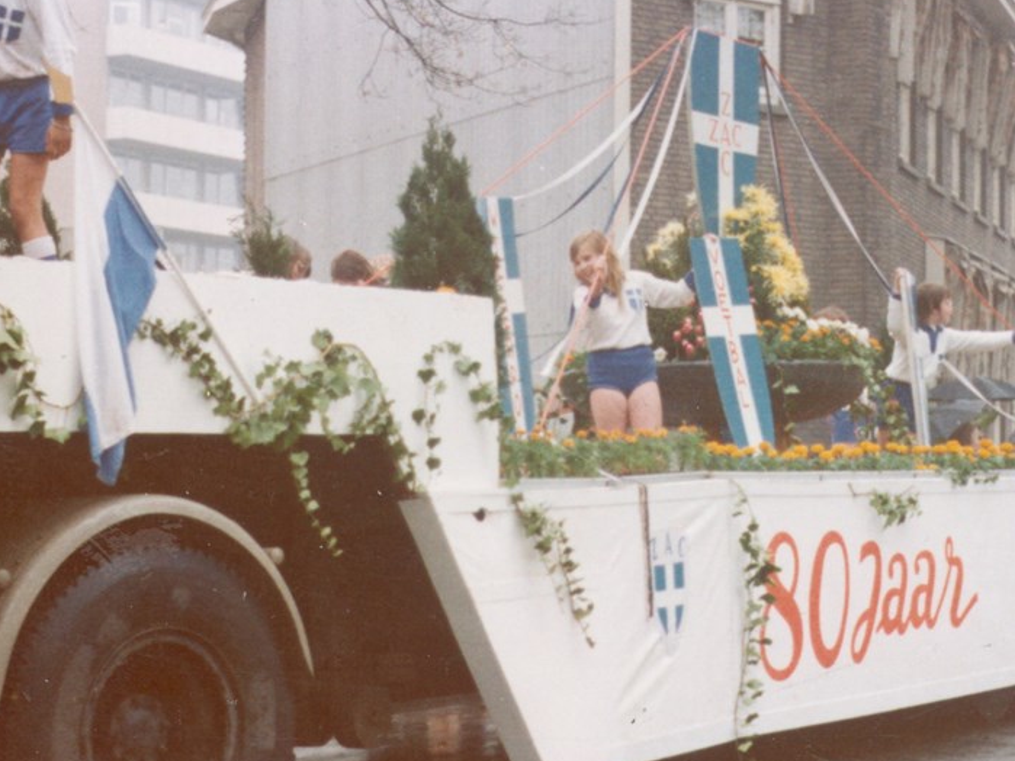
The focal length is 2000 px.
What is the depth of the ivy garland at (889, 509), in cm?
878.9
